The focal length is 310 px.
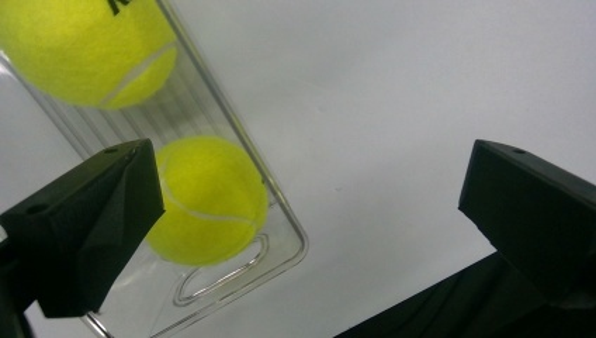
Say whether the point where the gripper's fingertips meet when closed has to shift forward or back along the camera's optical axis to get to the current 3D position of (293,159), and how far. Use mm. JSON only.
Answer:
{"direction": "forward", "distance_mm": 87}

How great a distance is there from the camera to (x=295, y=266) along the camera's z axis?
0.193 metres

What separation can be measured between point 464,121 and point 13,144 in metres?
0.284

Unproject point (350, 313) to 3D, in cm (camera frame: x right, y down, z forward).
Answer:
(3.5, 9.6, 20.2)

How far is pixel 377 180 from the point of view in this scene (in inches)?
8.26

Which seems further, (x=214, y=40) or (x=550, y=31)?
(x=550, y=31)

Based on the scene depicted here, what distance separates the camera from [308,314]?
194mm

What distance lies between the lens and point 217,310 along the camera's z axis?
180mm

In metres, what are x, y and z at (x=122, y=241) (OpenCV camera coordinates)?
(-0.041, 0.017, 0.071)

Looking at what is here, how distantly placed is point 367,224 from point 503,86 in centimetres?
16.0

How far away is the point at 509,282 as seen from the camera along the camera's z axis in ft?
0.782

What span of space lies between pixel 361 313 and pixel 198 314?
10.5cm

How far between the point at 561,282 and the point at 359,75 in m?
0.169

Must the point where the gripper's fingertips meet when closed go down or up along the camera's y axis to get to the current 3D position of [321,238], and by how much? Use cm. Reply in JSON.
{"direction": "down", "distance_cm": 5.0}

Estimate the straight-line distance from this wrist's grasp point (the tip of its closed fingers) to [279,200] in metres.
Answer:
0.089

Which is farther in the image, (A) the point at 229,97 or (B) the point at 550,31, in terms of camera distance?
(B) the point at 550,31

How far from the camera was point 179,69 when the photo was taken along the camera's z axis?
6.98 inches

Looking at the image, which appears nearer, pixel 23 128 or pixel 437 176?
pixel 23 128

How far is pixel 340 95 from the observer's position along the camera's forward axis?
0.671 feet

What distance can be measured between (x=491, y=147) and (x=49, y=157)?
199mm

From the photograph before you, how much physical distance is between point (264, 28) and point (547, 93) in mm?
239

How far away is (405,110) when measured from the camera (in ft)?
0.713

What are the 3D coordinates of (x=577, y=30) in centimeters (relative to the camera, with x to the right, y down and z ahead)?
(24.2, -12.1, 26.4)

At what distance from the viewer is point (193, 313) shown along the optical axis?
0.578 ft

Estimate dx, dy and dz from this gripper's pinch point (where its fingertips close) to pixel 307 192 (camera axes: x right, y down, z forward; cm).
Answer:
(0.1, 1.9, 8.9)
